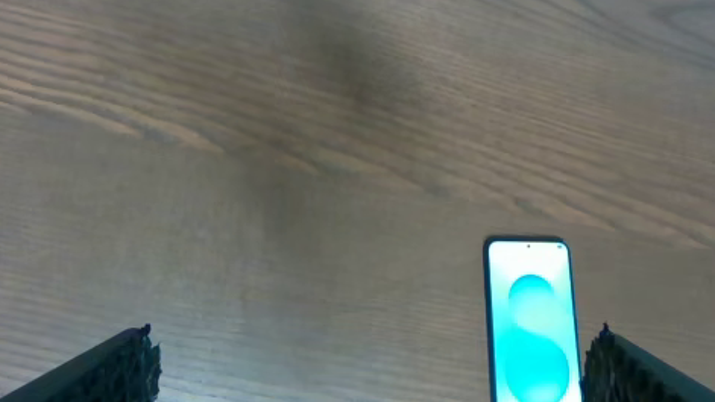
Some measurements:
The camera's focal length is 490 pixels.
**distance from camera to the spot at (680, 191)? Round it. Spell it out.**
forty-five centimetres

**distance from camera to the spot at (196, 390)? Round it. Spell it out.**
thirty-four centimetres

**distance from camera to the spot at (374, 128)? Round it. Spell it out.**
forty-one centimetres

